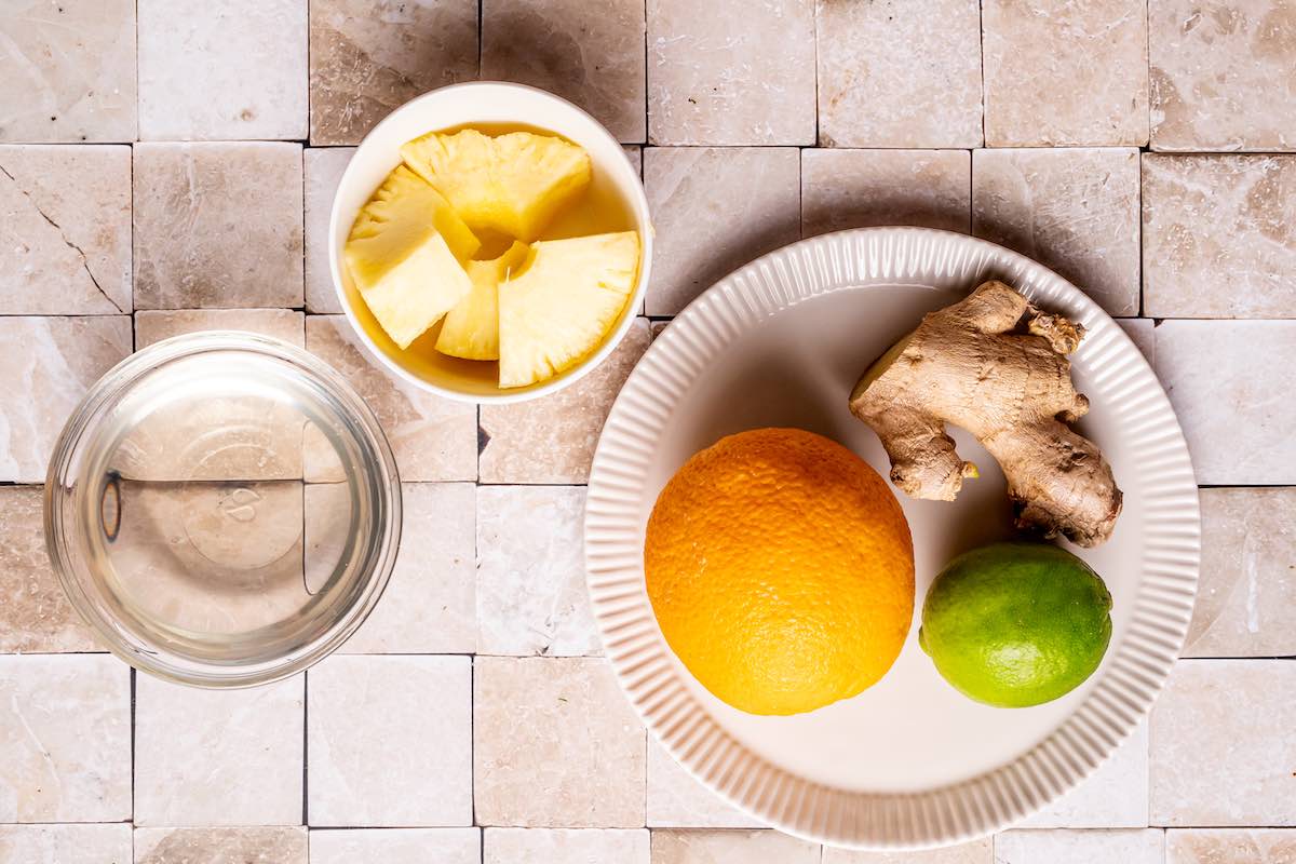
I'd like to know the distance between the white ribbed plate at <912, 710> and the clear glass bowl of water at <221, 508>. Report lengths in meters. 0.250
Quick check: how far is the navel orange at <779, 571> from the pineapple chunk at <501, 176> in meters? 0.150
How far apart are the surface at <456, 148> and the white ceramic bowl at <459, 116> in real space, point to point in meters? 0.016
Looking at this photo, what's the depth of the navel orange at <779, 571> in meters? 0.339
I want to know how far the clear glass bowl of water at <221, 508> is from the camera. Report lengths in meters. 0.422
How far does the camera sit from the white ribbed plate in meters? 0.414
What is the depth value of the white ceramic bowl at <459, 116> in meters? 0.386
